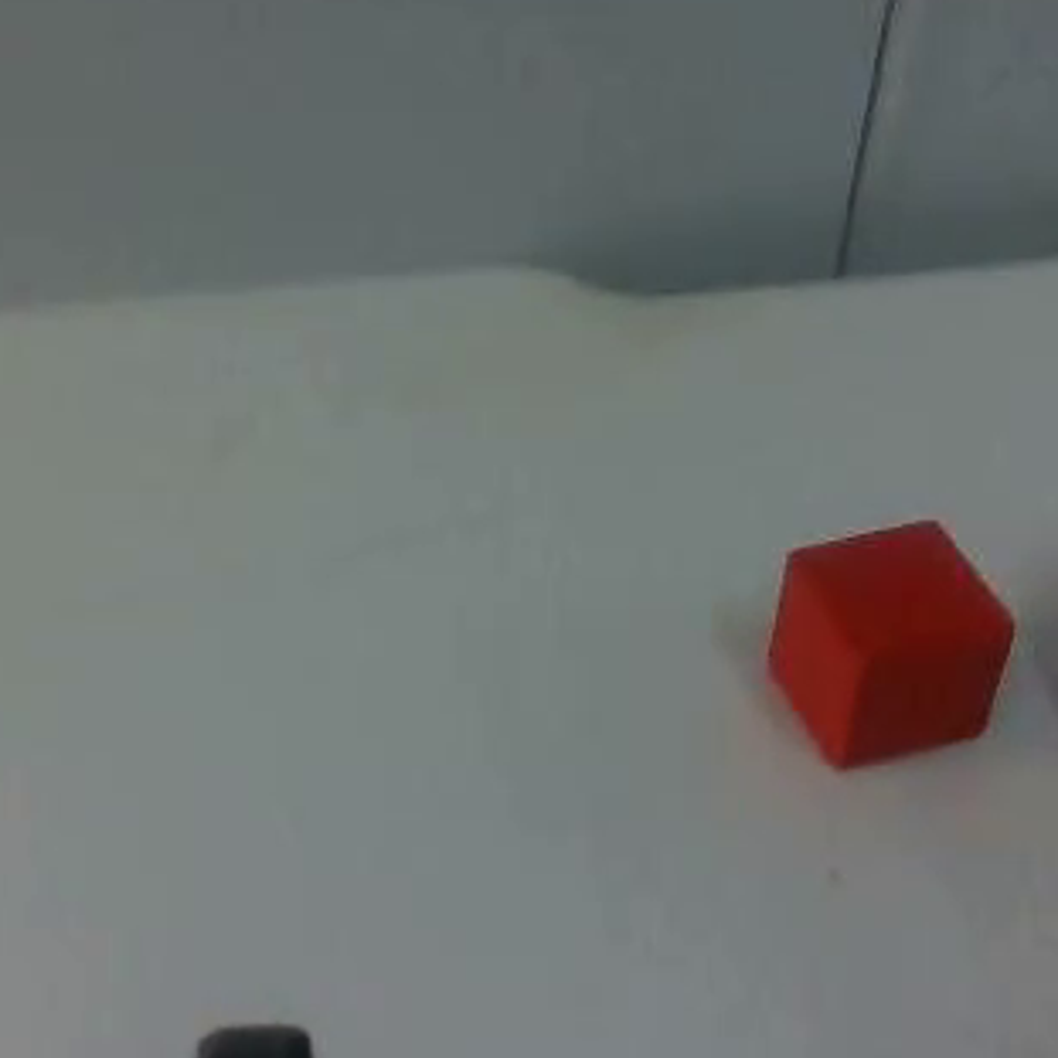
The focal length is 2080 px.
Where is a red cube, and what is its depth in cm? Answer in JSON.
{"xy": [893, 637], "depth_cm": 58.8}
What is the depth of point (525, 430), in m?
0.730
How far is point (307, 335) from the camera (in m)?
0.769
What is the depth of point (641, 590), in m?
0.671
